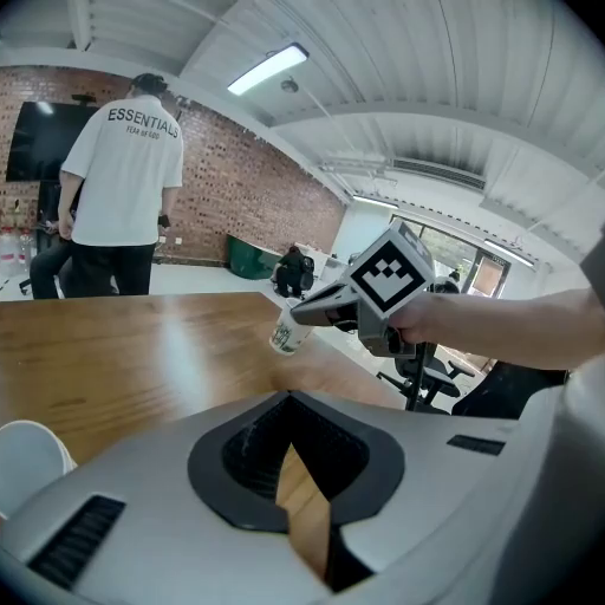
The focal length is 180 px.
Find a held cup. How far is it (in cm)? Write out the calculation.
Pixel: (288, 333)
Opposite edges: (276, 321), (305, 338)
Size in pixels = sqrt((305 - 276)**2 + (338 - 321)**2) = 34 px
Real size ~ 5.7 cm
Depth = focal length * real size / size in pixels = 180 * 5.7 / 34 = 30.2 cm
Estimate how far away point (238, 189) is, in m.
2.727
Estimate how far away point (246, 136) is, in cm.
232.3
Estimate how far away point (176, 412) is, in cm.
19.3
